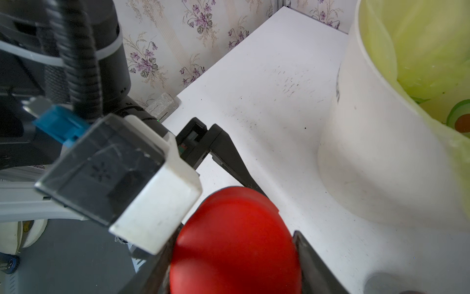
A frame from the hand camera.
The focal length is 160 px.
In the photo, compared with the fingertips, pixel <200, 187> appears higher.
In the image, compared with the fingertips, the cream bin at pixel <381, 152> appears higher.
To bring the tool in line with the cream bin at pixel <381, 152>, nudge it right.
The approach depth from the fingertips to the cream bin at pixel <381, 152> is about 0.064 metres.
